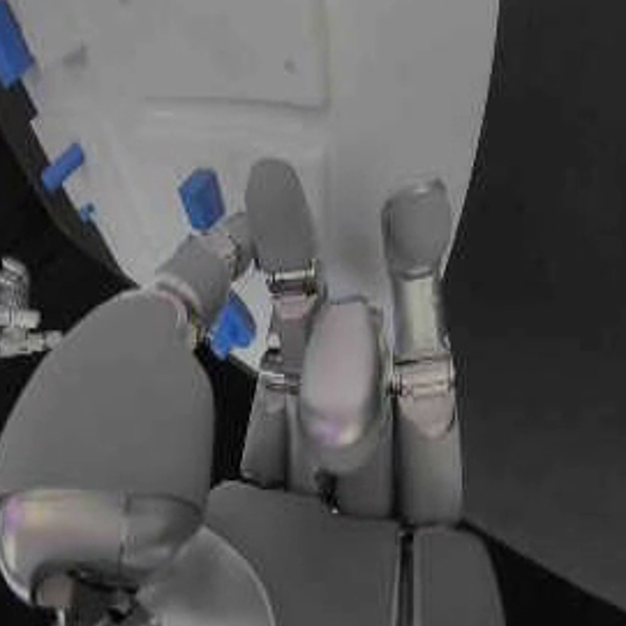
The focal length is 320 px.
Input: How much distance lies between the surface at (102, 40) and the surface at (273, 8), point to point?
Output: Around 11.0 cm.
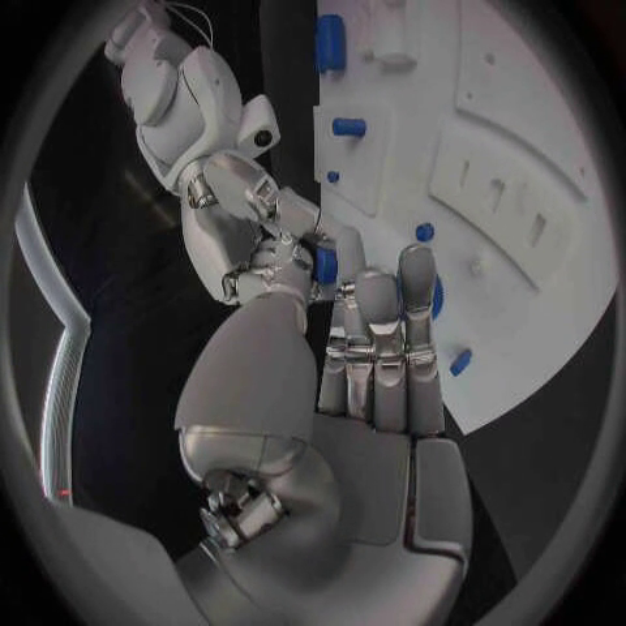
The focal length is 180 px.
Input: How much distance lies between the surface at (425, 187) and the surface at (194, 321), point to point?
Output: Around 105.3 cm.
